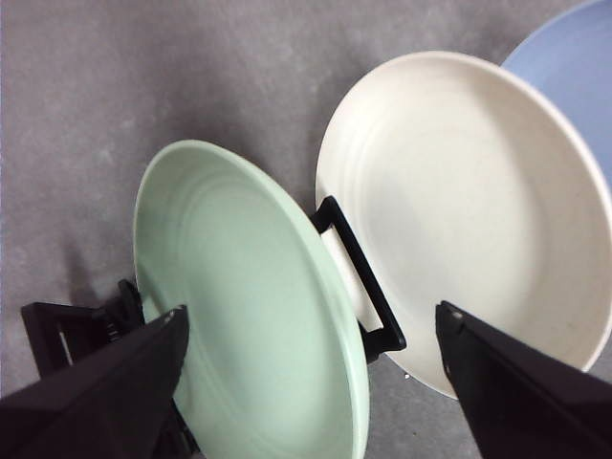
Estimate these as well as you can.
### So which is further, the spot at 595,296 or the spot at 479,163?
The spot at 479,163

### Check if the spot at 379,107 is closer to camera than the spot at 517,359. Return a boolean.
False

### Say the depth of the green plate @ 248,316. [centimetres] No need to be exact.
About 24 cm

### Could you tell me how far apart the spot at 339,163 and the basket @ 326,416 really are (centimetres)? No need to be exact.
Can't see any basket

